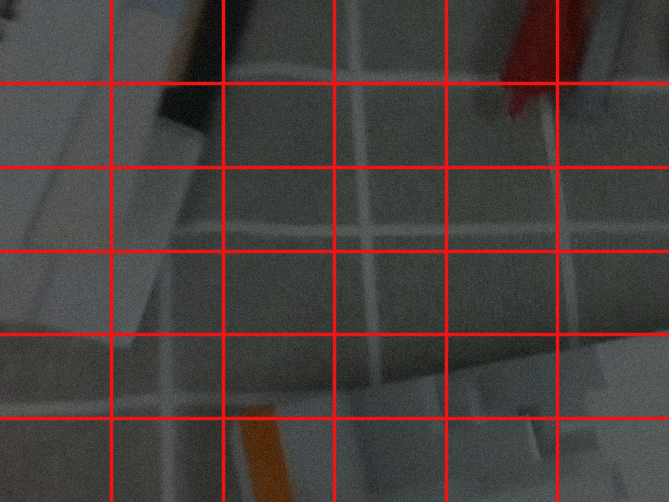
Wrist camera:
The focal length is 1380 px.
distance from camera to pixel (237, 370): 307mm.
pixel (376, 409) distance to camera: 295mm.
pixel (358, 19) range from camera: 339mm.
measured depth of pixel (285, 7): 336mm.
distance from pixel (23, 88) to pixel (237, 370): 76mm.
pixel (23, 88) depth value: 299mm.
